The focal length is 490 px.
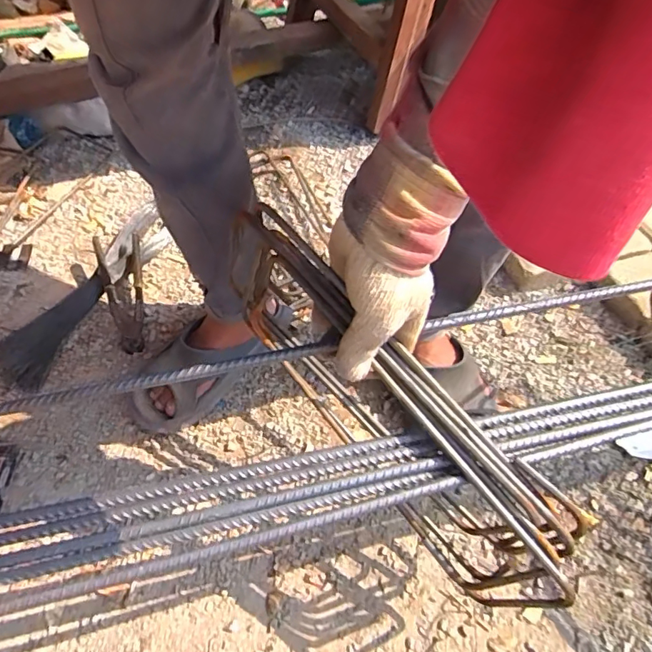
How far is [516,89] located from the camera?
15.4 centimetres

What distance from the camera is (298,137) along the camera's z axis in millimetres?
994

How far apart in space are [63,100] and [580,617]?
1.14 metres

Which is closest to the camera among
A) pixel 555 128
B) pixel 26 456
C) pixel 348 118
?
pixel 555 128

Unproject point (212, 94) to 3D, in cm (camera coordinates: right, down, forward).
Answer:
(-10.4, -20.8, 45.3)

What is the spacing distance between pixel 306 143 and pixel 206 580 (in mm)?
799

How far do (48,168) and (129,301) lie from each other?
38.2 centimetres

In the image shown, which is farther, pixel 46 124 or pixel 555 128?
pixel 46 124

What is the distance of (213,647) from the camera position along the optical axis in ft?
1.44

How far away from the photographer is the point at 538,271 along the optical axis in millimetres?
703

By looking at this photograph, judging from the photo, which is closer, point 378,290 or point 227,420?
point 378,290

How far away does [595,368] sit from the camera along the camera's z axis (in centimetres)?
64.5

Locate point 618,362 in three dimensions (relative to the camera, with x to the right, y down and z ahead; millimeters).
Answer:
(375, 49, 642)

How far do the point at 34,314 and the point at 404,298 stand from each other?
623mm

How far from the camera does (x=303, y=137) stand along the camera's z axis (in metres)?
1.00

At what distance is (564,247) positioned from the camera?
0.503ft

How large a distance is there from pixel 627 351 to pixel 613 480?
184 millimetres

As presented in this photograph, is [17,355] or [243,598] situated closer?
[243,598]

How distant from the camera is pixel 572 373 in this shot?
644mm

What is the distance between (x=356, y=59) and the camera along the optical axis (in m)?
1.18

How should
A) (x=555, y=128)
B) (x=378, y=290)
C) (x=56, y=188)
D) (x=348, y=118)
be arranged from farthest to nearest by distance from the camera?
1. (x=348, y=118)
2. (x=56, y=188)
3. (x=378, y=290)
4. (x=555, y=128)

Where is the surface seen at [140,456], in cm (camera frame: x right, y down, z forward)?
(-22.5, 15.9, 57.2)

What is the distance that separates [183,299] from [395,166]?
51.2 cm
